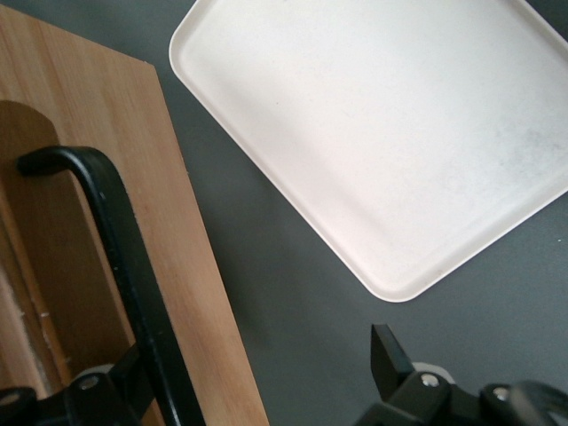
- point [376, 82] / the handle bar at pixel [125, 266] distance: 30.0 centimetres.
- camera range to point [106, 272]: 15.2 centimetres.
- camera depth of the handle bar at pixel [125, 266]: 10.8 centimetres.
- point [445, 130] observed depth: 32.2 centimetres.
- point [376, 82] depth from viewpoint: 33.2 centimetres.
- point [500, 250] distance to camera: 32.8 centimetres.
